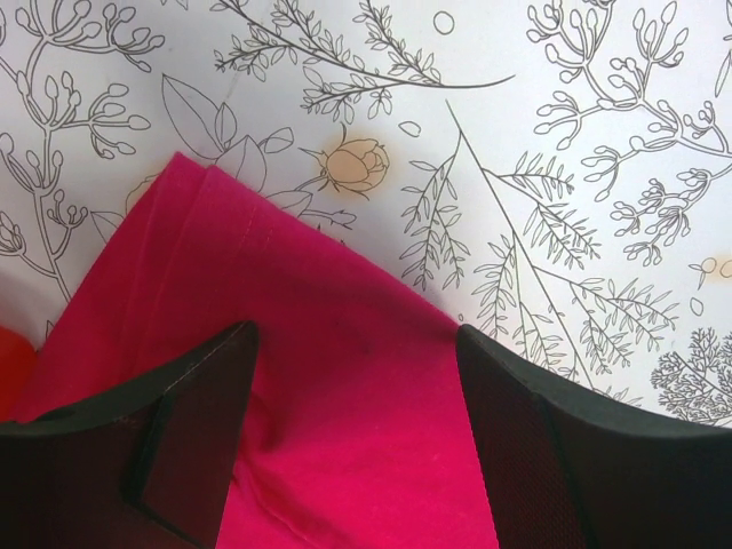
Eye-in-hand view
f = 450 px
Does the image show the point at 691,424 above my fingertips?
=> No.
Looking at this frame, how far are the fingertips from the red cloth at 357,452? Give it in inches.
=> That's about 2.1 inches.
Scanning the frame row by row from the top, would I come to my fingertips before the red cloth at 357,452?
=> Yes.
